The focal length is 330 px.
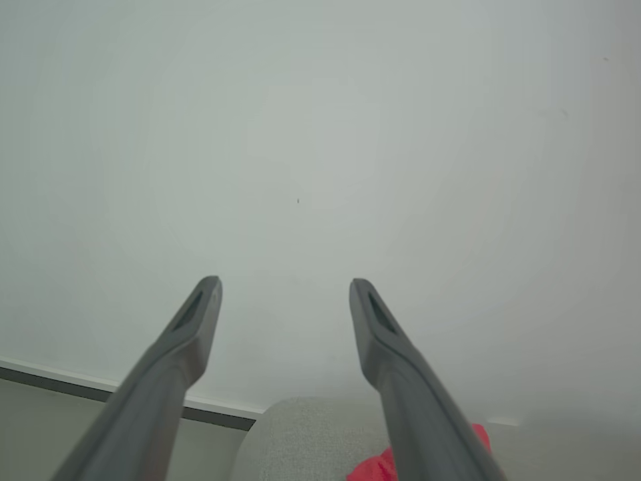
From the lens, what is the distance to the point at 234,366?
0.728 m

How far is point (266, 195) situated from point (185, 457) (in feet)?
2.002

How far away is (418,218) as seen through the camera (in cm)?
65.1

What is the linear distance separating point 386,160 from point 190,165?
1.200 feet

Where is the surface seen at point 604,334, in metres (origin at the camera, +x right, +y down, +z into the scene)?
(0.618, 0.205, 0.728)

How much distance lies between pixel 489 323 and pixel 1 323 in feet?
3.692

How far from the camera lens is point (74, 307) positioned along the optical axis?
67.5 cm

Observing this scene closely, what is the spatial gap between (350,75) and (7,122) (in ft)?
2.147

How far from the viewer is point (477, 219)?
65.4 cm

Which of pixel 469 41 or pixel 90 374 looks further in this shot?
pixel 90 374

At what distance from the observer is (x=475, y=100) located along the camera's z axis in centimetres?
59.8

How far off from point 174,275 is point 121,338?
0.218m

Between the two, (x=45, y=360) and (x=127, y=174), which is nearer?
(x=127, y=174)

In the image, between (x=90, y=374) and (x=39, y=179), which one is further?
(x=90, y=374)

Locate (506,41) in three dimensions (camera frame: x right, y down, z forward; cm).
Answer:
(30.4, -32.7, 57.5)

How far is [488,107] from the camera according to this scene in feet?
1.974

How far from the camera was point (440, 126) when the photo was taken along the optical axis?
608mm

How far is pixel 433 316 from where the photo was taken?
0.708m

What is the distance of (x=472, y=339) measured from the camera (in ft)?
2.381

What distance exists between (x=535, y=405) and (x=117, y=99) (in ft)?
3.667

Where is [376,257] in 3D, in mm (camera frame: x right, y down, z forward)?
(111, 35, 669)
